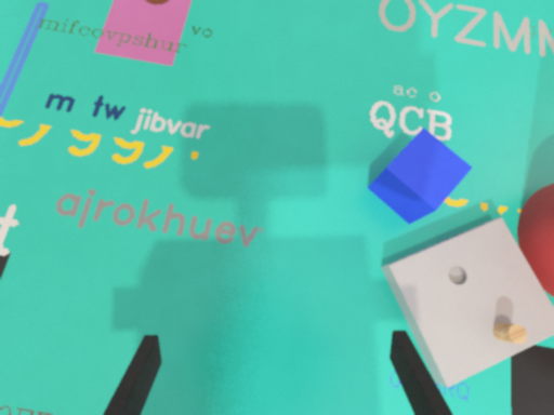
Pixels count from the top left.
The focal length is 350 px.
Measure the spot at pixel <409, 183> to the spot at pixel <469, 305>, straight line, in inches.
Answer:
2.7
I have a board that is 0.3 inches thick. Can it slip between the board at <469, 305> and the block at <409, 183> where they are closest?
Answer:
Yes.
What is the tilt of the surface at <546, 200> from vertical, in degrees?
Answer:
0
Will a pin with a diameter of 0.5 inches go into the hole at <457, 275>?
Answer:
No.
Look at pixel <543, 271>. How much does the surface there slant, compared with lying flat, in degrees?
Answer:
90
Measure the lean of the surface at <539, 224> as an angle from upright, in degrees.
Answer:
0
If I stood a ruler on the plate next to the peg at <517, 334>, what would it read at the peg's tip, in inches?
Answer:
0.4
